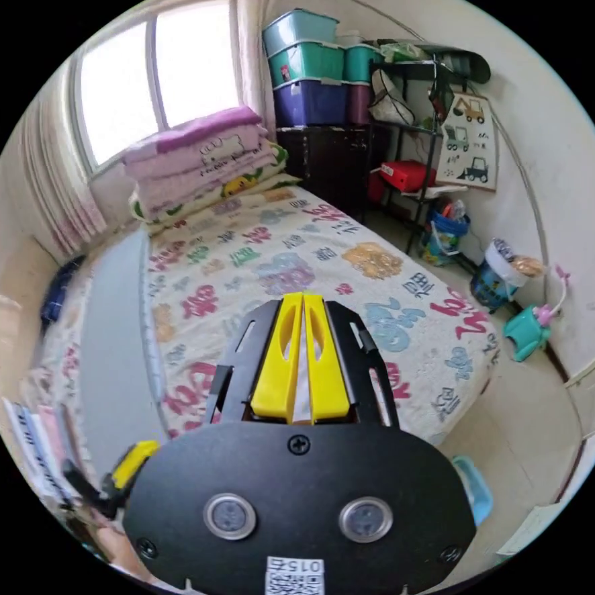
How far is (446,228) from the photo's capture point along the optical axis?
1.068 meters

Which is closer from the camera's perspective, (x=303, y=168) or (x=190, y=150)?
(x=190, y=150)

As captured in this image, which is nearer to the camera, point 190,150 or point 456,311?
point 456,311

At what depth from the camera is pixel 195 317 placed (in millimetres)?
590

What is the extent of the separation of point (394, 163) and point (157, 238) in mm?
1739

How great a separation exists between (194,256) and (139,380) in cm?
55.4

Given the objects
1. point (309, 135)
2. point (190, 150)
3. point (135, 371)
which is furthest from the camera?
point (309, 135)

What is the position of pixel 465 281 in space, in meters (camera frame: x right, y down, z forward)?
(1.385, -0.138, 1.195)

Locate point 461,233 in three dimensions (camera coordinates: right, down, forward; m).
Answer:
(1.212, -0.479, 1.049)

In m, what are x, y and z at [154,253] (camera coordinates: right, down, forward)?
(-0.776, -0.239, 0.847)

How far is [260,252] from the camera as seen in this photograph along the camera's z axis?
0.747 meters

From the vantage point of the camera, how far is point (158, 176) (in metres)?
0.739

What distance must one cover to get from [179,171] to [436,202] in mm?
1728

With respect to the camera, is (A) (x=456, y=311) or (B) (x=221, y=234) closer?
(A) (x=456, y=311)

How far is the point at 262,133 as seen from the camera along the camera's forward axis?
0.852 meters

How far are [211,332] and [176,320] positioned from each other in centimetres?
15.9

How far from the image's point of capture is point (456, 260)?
1.289 metres

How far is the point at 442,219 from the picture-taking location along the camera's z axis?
1.053m

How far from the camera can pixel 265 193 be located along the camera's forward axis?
3.501 ft

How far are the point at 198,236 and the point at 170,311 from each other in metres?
0.451

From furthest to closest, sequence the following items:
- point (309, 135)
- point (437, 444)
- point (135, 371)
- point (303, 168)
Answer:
point (303, 168) → point (309, 135) → point (135, 371) → point (437, 444)

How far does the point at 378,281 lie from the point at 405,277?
0.109 metres

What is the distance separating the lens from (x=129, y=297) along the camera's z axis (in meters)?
0.661
